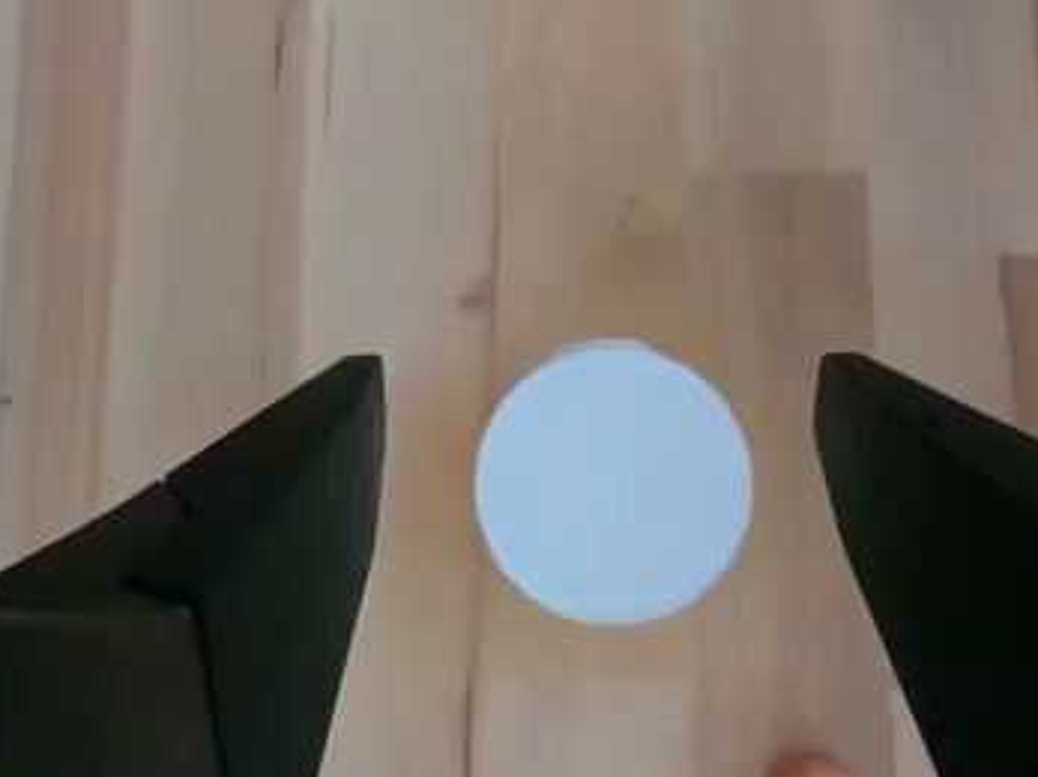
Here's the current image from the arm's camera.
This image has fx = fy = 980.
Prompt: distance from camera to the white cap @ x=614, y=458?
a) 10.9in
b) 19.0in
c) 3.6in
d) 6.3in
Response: d)

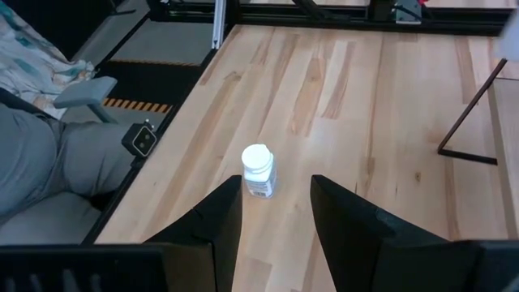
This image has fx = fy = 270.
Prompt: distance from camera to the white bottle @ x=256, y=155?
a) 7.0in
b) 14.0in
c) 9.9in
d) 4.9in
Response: b)

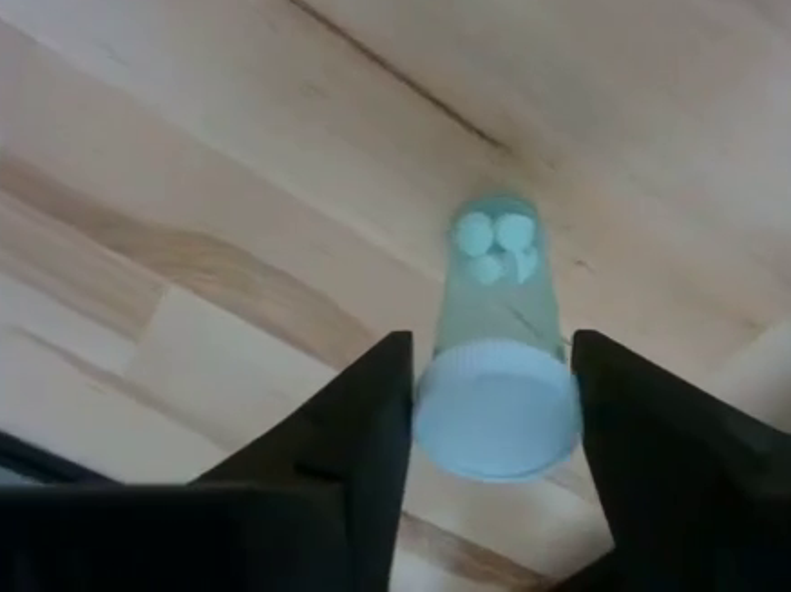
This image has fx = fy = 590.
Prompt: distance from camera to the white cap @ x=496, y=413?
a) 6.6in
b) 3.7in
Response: b)

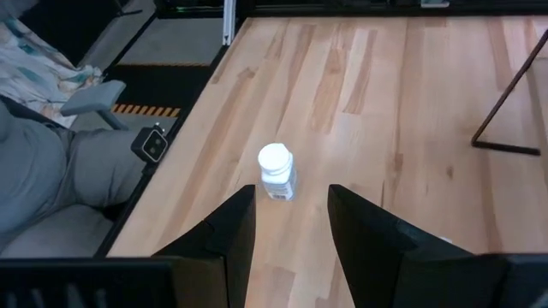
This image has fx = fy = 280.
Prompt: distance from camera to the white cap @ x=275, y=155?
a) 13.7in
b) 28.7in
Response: a)

